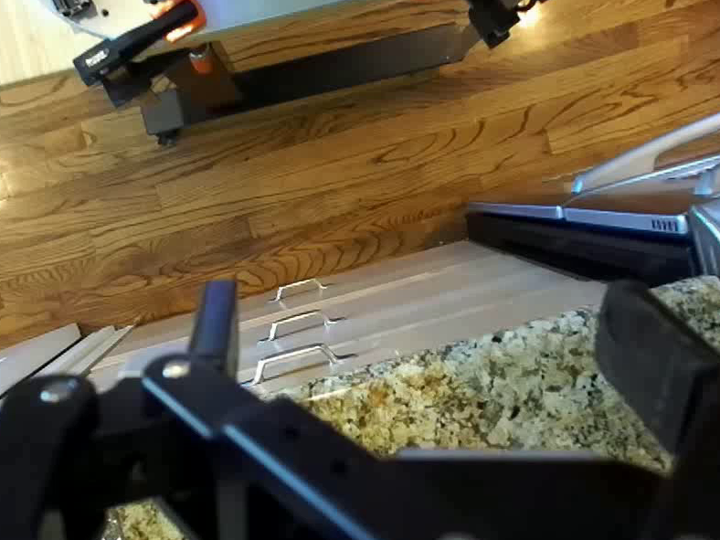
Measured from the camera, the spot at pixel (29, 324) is one hundred fifty-four centimetres away.
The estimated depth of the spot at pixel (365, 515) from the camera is eight centimetres.
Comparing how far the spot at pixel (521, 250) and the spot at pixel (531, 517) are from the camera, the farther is the spot at pixel (521, 250).
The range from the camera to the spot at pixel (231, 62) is one hundred forty-six centimetres.
